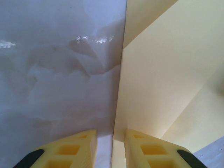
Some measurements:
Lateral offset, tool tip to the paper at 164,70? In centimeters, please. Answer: 3.8 cm to the right
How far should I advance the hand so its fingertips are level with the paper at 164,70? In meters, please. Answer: 0.024 m
